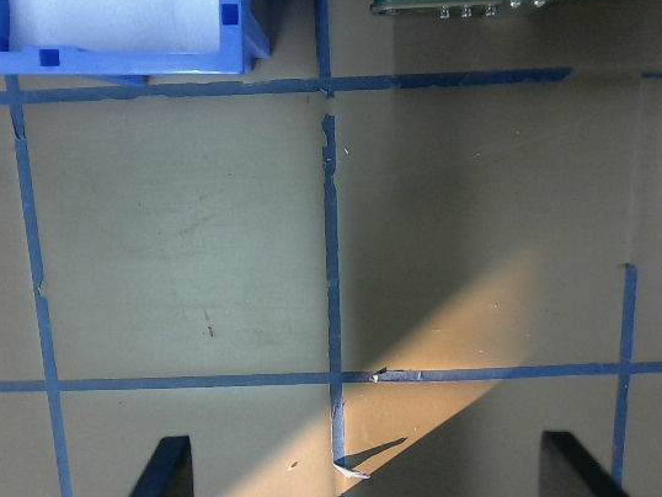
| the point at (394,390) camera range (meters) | 0.486 |
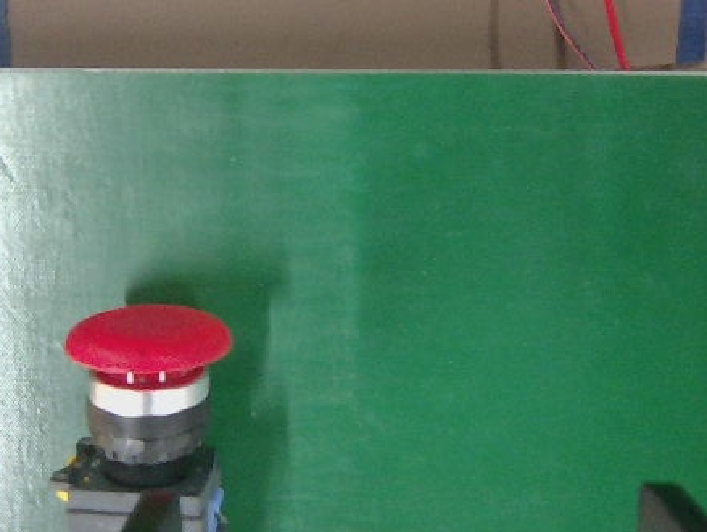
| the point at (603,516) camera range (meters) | 0.214 |
